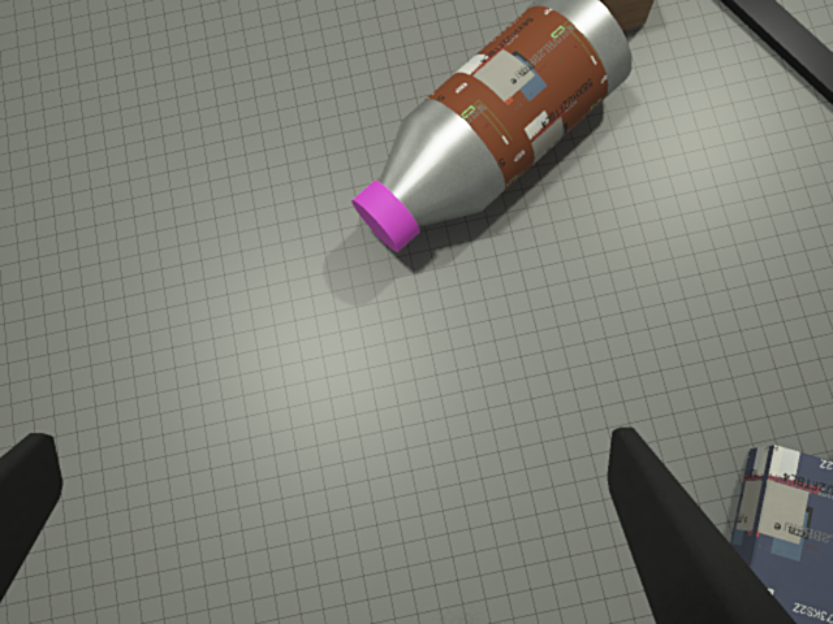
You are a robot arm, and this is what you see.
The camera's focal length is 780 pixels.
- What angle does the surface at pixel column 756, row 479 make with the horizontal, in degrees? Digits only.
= 90
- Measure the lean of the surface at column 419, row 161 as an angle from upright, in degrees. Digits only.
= 63
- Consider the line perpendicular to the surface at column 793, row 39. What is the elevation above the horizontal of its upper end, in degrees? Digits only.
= 90
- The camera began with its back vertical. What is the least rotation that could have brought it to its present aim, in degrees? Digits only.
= 76
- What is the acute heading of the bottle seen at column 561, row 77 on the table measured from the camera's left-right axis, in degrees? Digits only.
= 43
